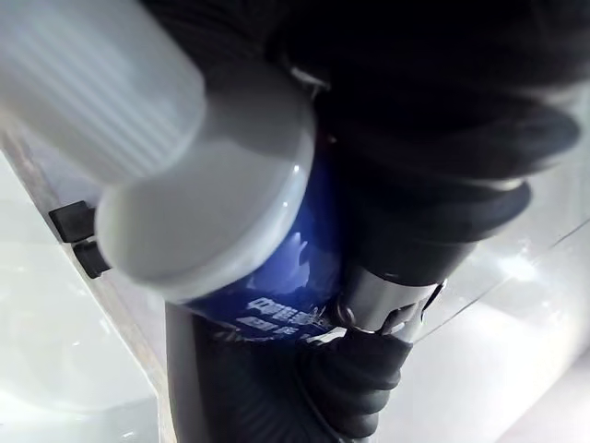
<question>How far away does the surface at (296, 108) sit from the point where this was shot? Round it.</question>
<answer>6cm</answer>
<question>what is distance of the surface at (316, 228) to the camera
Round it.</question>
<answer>7cm</answer>
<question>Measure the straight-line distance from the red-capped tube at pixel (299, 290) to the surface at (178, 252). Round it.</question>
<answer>no red-capped tube visible</answer>
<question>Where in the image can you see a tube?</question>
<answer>(267, 273)</answer>
